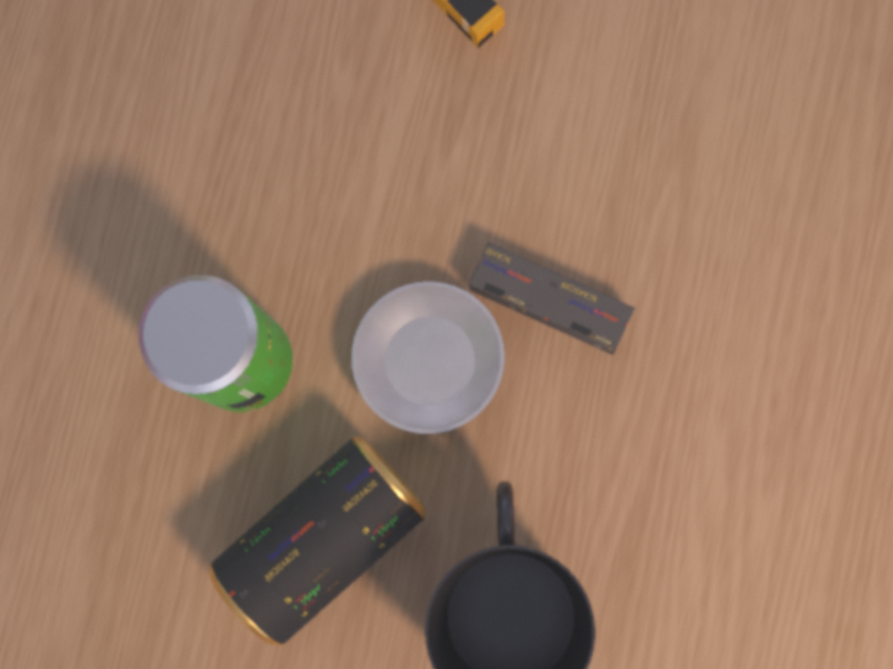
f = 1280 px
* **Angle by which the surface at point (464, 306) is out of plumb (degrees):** 41
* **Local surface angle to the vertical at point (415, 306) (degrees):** 45
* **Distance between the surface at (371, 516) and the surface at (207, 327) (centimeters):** 14.5
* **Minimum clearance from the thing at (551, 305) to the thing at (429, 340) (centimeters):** 0.5
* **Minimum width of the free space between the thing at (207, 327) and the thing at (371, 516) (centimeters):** 5.5
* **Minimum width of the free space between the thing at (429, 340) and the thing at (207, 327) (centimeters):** 4.0
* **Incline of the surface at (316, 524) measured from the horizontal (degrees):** 8
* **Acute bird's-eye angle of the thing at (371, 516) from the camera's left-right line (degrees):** 41
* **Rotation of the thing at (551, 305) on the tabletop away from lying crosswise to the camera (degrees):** 25
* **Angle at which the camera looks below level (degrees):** 81
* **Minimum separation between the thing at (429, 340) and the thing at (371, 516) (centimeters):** 1.6
